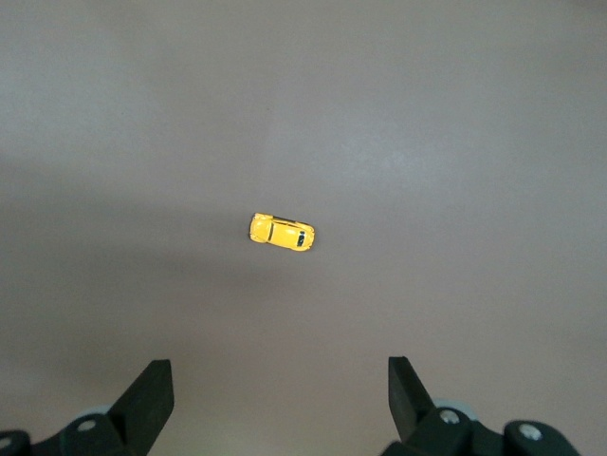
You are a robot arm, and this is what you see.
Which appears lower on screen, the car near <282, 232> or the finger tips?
the finger tips
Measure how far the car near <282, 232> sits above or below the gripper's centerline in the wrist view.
0.2 inches up
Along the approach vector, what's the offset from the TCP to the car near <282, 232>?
17.0 inches
